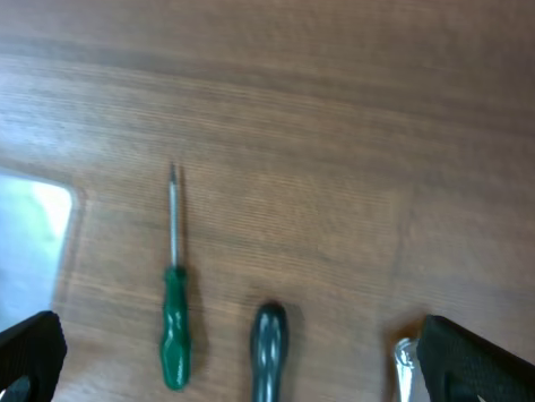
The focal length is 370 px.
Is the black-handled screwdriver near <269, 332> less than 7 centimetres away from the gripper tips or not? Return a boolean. False
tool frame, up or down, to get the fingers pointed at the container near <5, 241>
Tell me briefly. You'd move down.
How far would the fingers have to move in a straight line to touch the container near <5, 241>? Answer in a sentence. The gap from the gripper tips to the container near <5, 241> is around 21.7 centimetres.
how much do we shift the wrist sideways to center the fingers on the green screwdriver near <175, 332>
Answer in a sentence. The lateral shift required before the jaws line up with the green screwdriver near <175, 332> is 4.0 centimetres to the left.
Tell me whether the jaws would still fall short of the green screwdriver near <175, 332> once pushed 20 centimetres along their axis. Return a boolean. False
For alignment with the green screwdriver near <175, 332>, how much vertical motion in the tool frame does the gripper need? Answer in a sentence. In the wrist camera image, the vertical offset of the green screwdriver near <175, 332> from the gripper's pointing line is 9.3 centimetres down.
